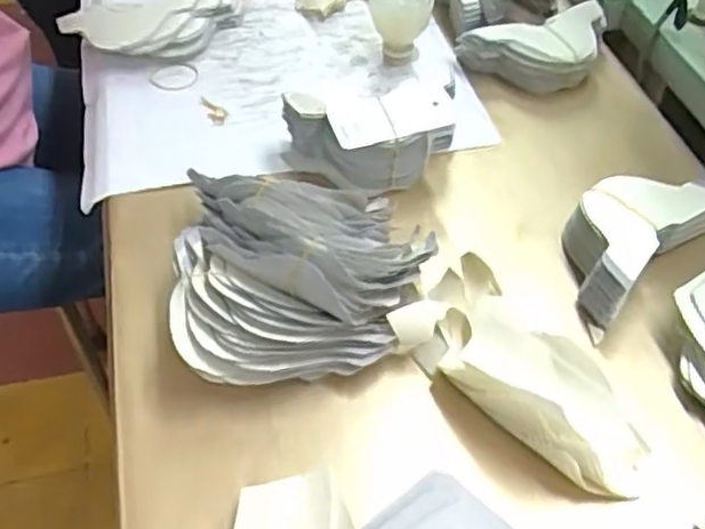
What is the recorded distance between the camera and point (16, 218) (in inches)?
31.47

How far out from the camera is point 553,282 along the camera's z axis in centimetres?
60.9

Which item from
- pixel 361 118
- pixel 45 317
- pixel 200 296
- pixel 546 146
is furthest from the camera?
pixel 45 317

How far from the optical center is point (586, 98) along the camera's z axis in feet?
2.45

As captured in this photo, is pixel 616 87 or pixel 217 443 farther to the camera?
pixel 616 87

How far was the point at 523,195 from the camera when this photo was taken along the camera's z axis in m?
0.67

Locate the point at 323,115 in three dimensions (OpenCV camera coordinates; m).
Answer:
(-0.023, -0.121, 0.626)

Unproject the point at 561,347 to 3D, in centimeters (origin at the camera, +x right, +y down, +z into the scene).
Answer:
(13.5, 5.4, 49.4)

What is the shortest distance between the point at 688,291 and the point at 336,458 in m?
0.27

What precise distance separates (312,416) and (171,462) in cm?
9.6

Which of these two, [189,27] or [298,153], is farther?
[189,27]

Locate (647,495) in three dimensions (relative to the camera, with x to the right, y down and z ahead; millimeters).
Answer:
(184, 144, 478)

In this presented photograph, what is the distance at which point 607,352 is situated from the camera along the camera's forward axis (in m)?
0.56

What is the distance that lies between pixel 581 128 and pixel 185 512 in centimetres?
49.3

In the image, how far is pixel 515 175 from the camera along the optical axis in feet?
2.24

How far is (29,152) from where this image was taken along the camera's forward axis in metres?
0.87

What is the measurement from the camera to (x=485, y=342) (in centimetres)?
52.1

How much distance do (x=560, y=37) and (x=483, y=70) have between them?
0.08 metres

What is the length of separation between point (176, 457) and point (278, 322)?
0.11 metres

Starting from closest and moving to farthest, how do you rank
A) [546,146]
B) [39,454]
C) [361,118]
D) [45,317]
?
[361,118], [546,146], [39,454], [45,317]

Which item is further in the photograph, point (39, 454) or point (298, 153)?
point (39, 454)

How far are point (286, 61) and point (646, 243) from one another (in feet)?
1.32

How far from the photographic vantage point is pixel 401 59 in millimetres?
762
